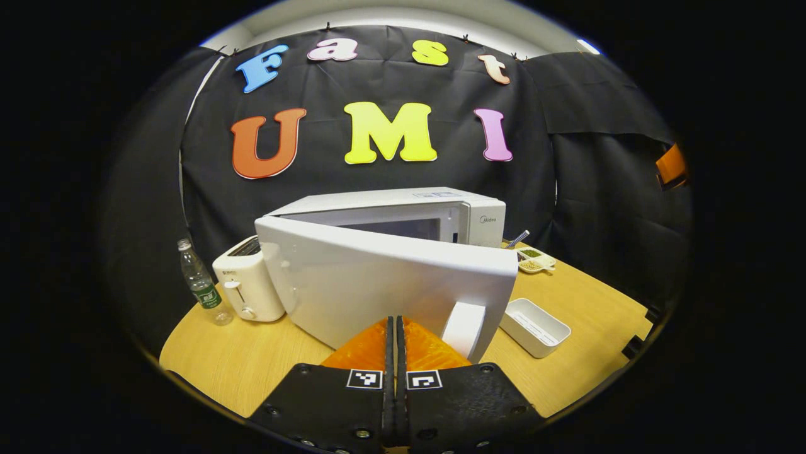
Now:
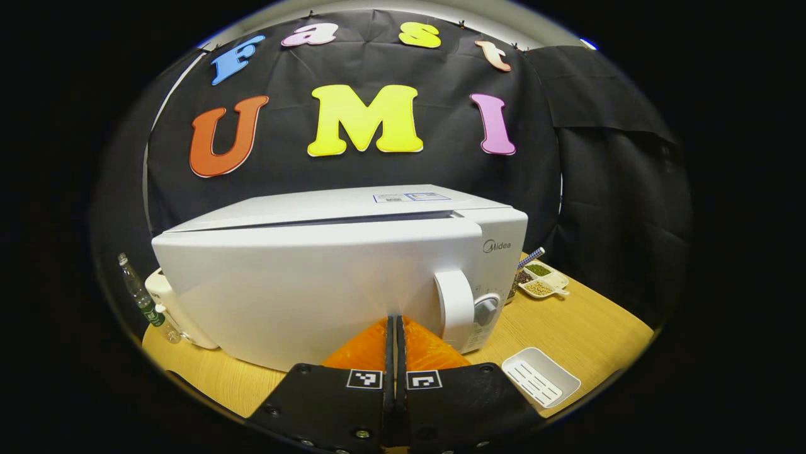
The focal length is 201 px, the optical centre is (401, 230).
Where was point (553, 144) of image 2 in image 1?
[547, 149]
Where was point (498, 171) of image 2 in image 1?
[498, 174]
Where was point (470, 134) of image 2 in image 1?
[475, 144]
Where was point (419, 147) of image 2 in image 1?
[434, 157]
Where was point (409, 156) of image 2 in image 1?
[426, 163]
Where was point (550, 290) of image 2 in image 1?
[539, 267]
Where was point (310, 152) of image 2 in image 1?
[347, 161]
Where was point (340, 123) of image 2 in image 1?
[370, 137]
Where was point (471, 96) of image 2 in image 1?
[475, 111]
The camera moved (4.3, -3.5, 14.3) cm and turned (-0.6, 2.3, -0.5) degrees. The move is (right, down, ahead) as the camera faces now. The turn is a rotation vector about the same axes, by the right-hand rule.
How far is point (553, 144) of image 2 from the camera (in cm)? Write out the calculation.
In image 1: (547, 149)
Lens distortion: too large to triangulate
Estimated depth ≈ 63.4 cm
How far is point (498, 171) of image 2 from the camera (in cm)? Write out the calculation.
In image 1: (498, 174)
Lens distortion: too large to triangulate
Estimated depth ≈ 61.6 cm
